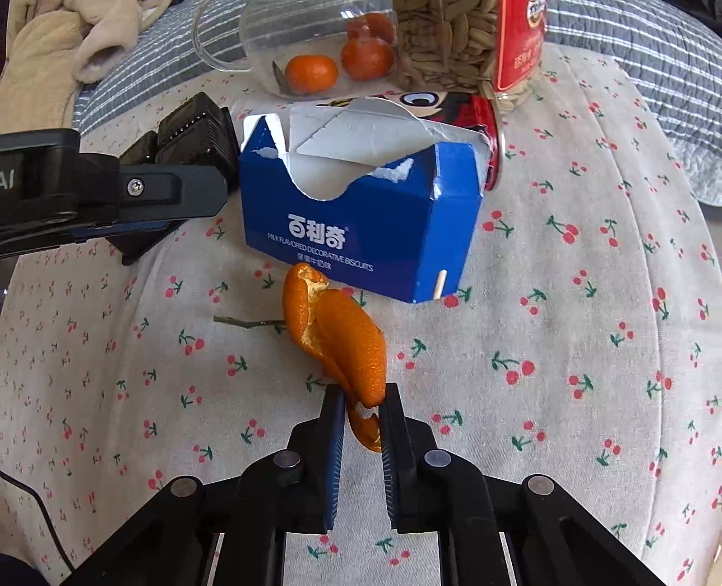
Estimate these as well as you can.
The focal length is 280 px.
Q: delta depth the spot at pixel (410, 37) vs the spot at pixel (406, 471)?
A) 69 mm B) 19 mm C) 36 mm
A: A) 69 mm
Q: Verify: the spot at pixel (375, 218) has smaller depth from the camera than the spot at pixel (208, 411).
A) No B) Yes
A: B) Yes
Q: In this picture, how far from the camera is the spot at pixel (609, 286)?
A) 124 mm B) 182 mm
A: A) 124 mm
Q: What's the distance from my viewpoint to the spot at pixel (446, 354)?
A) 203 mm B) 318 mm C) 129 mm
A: C) 129 mm
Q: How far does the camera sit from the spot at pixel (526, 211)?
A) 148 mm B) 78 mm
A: A) 148 mm
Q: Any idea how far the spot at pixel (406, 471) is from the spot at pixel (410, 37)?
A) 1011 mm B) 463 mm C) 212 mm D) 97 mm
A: C) 212 mm
